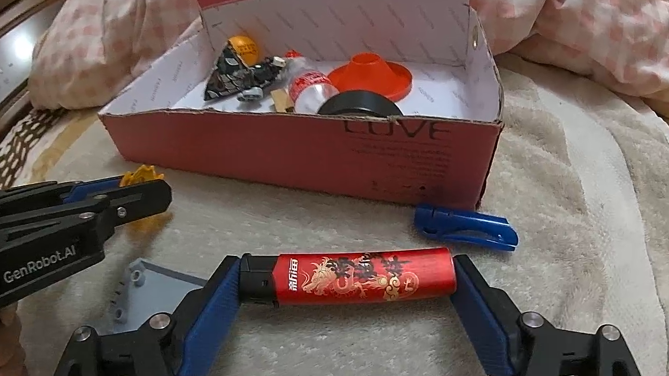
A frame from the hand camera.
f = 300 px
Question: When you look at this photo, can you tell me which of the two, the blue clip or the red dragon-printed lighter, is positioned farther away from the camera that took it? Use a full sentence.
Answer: Checking the blue clip against the red dragon-printed lighter, the farther from the camera turns out to be the blue clip.

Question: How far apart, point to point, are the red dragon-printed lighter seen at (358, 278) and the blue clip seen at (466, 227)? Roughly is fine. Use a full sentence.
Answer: The estimated distance from the blue clip to the red dragon-printed lighter is 0.06m.

